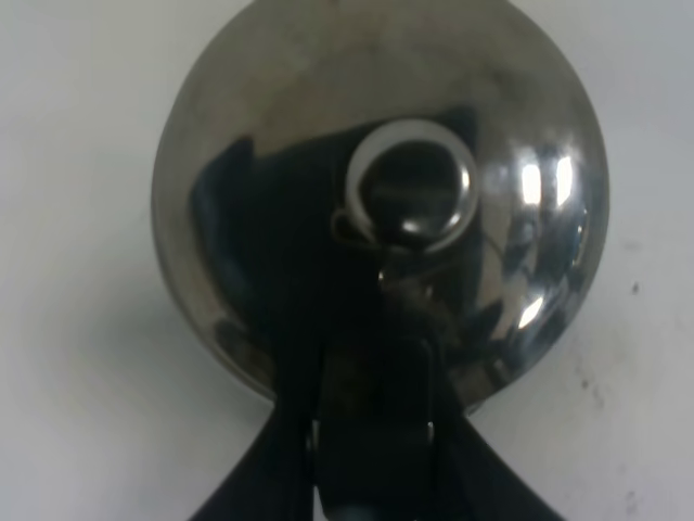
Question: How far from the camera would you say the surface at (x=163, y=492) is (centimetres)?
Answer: ~19.9 cm

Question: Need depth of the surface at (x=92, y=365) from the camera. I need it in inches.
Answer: ~8.4 in

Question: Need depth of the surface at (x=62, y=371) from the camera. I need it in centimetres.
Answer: ~21.5 cm

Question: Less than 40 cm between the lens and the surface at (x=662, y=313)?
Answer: yes

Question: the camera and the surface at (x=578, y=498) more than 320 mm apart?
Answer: no

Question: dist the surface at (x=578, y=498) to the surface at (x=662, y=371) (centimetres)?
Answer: ~4.5 cm

